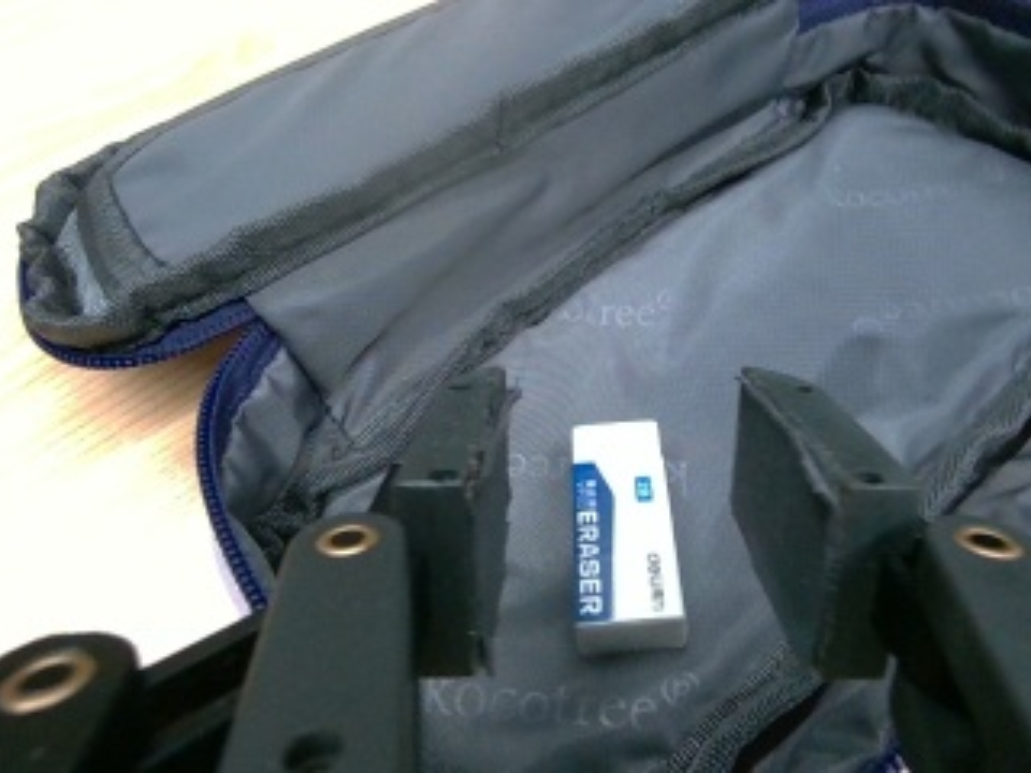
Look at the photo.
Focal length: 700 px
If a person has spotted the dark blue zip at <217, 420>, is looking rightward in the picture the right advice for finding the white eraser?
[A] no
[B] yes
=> B
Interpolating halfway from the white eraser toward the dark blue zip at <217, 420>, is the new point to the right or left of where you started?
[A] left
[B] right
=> A
